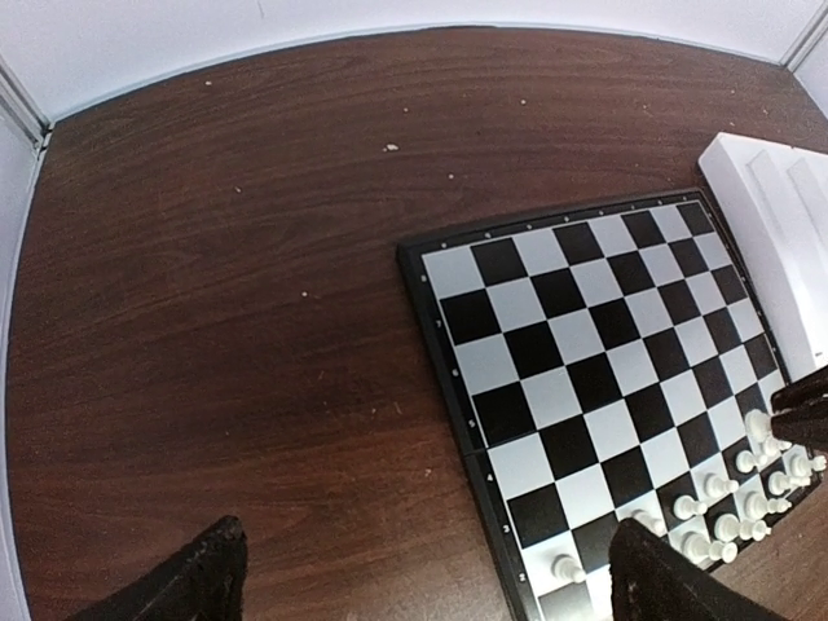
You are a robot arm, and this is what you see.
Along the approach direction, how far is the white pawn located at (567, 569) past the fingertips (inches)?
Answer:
3.0
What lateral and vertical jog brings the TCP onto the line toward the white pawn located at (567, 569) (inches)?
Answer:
right: 3.2, then down: 5.2
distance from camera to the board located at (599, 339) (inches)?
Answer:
10.6
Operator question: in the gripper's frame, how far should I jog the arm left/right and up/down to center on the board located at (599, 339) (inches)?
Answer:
right: 4.4, then down: 1.4
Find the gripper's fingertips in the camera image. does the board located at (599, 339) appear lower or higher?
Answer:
higher
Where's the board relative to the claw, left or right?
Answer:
right
